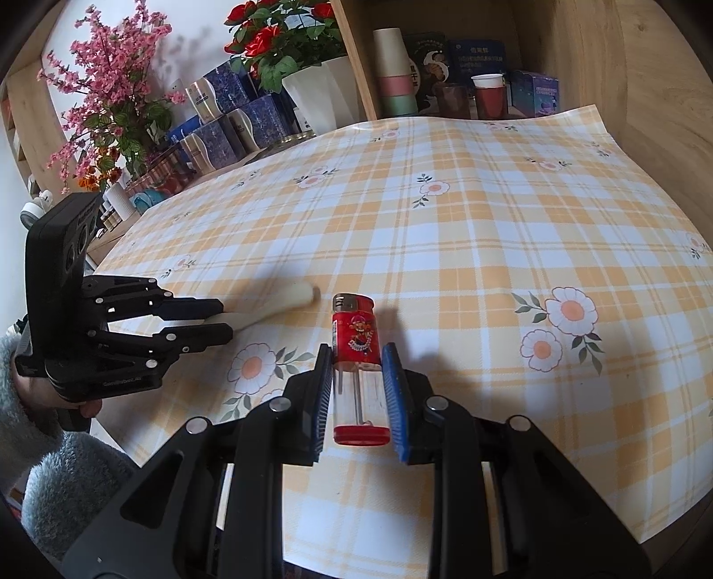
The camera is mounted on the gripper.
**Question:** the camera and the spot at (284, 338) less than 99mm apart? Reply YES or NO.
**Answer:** NO

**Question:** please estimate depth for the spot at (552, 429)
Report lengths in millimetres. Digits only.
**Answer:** 94

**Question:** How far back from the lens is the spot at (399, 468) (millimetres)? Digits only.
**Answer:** 107

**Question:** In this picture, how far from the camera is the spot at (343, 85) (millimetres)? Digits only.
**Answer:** 434

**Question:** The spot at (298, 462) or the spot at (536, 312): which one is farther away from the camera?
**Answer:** spot at (536, 312)

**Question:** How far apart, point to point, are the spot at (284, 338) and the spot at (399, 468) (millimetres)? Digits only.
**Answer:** 112

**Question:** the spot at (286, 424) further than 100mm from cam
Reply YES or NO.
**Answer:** NO

